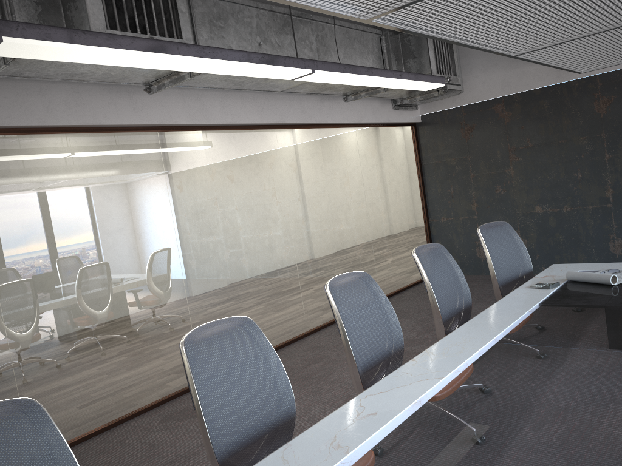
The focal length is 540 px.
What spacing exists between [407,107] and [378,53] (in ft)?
7.54

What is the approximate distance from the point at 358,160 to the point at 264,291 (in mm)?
2453

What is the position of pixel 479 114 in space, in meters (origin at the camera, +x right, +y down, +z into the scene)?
(2.43, -1.70, 7.75)

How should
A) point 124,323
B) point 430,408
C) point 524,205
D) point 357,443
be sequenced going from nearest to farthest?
point 357,443
point 430,408
point 124,323
point 524,205

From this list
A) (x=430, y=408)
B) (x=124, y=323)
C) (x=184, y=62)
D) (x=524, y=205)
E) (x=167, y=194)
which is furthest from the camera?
(x=524, y=205)

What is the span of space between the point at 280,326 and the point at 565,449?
4403mm

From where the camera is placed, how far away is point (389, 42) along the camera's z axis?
5.83 meters

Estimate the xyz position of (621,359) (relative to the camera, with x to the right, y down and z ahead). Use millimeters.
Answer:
(1330, 543, 2311)

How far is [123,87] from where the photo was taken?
4520mm

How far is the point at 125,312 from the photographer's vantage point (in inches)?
179

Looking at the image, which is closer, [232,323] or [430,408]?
[430,408]

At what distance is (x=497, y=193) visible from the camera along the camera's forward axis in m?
7.77

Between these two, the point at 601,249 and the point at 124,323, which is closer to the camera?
the point at 124,323

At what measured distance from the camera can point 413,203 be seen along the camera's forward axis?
826 centimetres

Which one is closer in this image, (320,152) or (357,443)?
(357,443)

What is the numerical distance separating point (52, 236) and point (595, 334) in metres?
3.72

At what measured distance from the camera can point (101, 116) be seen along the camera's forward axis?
436 centimetres

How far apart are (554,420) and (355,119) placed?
5.59 metres

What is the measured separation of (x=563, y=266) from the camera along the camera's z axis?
434cm

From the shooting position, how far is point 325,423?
2118 millimetres

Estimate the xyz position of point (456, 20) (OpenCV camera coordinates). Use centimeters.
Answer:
(65, -95, 241)

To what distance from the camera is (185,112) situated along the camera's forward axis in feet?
16.4

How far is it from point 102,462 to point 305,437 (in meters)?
2.42
